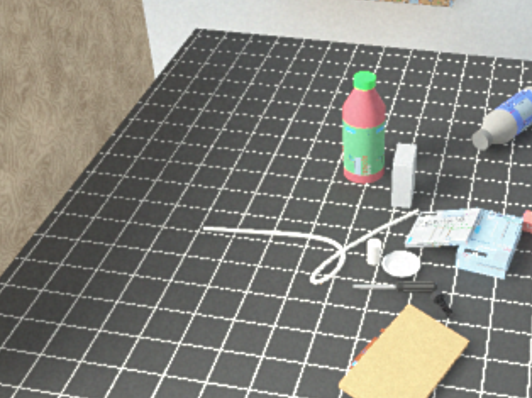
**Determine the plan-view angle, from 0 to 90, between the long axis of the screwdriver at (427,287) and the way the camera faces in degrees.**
82 deg

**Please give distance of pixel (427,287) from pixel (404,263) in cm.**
6.6 centimeters

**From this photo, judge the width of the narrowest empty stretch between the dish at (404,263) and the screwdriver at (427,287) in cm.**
1.2 centimeters

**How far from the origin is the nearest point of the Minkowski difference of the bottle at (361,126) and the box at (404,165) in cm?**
2.8 centimeters

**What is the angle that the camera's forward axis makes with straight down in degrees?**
53 deg

